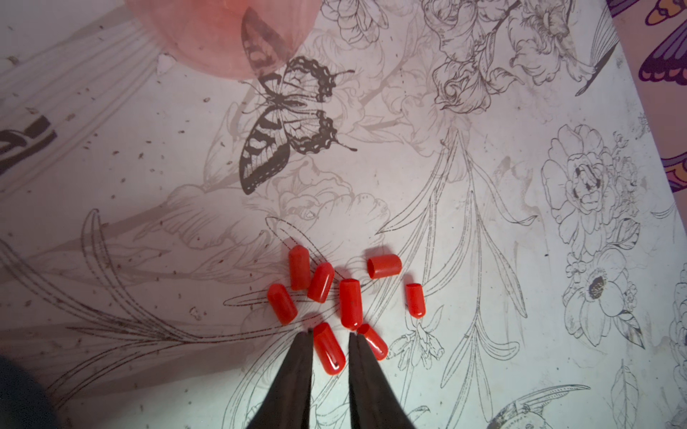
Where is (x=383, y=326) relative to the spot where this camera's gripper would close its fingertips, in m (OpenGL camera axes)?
(0.029, -0.011, -0.041)

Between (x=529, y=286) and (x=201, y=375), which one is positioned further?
(x=529, y=286)

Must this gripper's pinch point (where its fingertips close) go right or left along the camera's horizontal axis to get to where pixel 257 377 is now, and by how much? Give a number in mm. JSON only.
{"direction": "left", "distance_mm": 35}

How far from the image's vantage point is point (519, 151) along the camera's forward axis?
0.182m

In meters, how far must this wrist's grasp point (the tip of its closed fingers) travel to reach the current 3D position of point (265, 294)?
0.041

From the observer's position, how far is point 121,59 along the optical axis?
106 mm

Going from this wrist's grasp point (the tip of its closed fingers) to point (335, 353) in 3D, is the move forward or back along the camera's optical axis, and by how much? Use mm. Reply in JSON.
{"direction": "forward", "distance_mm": 24}

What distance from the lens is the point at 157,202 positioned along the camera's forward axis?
10.6cm

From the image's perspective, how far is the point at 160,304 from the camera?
0.104m

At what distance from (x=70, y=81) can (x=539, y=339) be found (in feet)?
0.997

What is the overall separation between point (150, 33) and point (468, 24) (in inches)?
7.91

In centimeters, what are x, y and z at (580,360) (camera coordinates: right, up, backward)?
(19.5, -11.0, -18.8)

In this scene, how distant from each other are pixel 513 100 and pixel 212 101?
21.1 cm

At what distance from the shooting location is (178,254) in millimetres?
107

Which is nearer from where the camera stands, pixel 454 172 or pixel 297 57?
pixel 297 57

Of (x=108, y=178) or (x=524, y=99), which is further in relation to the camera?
(x=524, y=99)

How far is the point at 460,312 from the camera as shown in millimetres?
154

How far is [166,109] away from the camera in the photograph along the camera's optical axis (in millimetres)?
110

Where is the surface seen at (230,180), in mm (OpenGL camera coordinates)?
(-49, 14, -117)

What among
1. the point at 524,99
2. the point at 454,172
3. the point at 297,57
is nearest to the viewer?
the point at 297,57

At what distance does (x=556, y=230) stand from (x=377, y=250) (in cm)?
15.9

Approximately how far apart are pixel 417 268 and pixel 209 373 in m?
0.119

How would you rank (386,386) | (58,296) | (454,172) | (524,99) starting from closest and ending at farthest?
(386,386) < (58,296) < (454,172) < (524,99)

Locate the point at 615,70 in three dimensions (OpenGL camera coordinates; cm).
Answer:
(27.6, 12.6, -23.3)

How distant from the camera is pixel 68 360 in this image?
0.304 ft

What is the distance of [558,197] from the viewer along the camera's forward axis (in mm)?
193

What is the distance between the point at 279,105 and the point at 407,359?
0.151m
